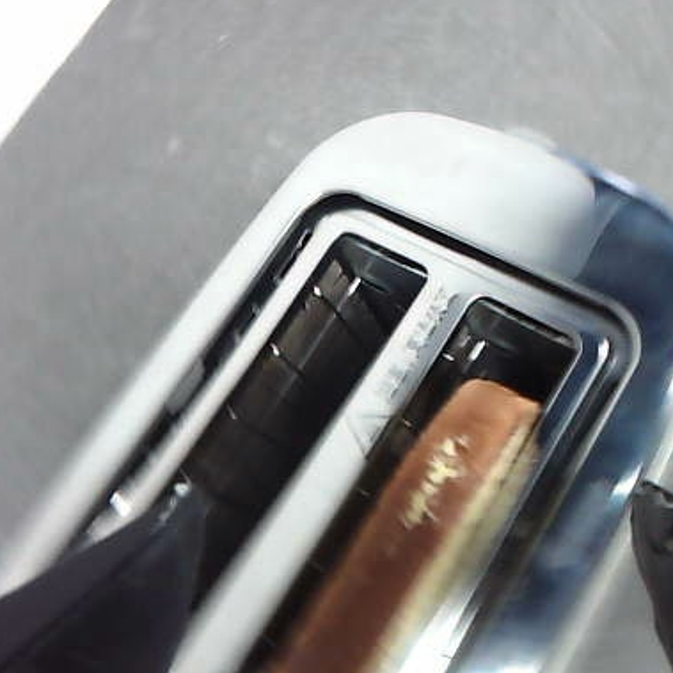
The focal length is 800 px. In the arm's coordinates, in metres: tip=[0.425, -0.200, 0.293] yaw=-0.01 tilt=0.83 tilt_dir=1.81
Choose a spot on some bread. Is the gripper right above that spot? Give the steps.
Bread: at (414, 560)
Where the gripper would land: (510, 592)
Error right in the image: about -0.013 m
Error up in the image: about 0.001 m
Image right, in the arm's axes = (cos(yaw), sin(yaw)) = (cos(-0.01), sin(-0.01)) = (1.000, -0.010)
Image up, in the arm's axes = (-sin(yaw), cos(yaw)) = (0.010, 1.000)
Move = error right * image right + error up * image up = -0.013 * (1.000, -0.010) + 0.001 * (0.010, 1.000) = (-0.013, 0.001) m
Target = tip + move = (0.425, -0.200) + (-0.013, 0.001) = (0.412, -0.199) m
Length of the move = sqrt((-0.013)^2 + 0.001^2) = 0.013 m
Lined up (within 0.02 m)? 0.013 < 0.02, so yes
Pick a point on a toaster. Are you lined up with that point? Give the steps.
Toaster: at (460, 189)
Where the gripper would land: (510, 592)
Error right in the image: about -0.009 m
Error up in the image: about 0.130 m
Image right, in the arm's axes = (cos(yaw), sin(yaw)) = (cos(-0.01), sin(-0.01)) = (1.000, -0.010)
Image up, in the arm's axes = (-sin(yaw), cos(yaw)) = (0.010, 1.000)
Move = error right * image right + error up * image up = -0.009 * (1.000, -0.010) + 0.130 * (0.010, 1.000) = (-0.008, 0.130) m
Target = tip + move = (0.425, -0.200) + (-0.008, 0.130) = (0.417, -0.070) m
Length of the move = sqrt((-0.008)^2 + 0.130^2) = 0.130 m
Lined up (within 0.02 m)? 0.130 >= 0.02, so no
